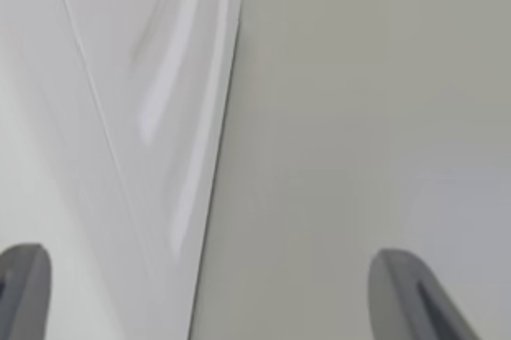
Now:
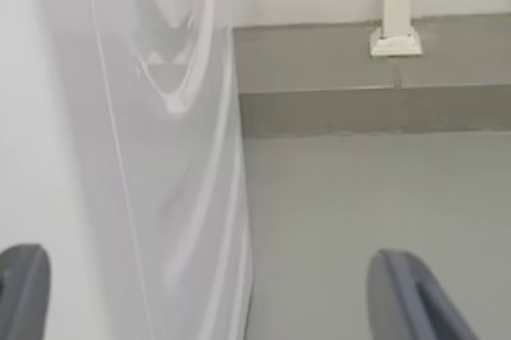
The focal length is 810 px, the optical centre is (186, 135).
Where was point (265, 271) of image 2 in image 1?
out of view
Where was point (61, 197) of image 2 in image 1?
out of view
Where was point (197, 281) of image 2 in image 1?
out of view
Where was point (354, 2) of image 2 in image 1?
out of view
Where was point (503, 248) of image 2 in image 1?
out of view
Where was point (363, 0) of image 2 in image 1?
out of view
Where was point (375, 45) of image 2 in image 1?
out of view
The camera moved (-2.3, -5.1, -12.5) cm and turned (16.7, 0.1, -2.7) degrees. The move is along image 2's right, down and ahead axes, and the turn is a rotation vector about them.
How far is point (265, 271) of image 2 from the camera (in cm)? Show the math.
Match in image 1: out of view, so can't triangulate
Depth ~ 86.5 cm
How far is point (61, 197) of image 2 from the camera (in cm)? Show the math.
Match in image 1: out of view, so can't triangulate
Depth ~ 32.5 cm
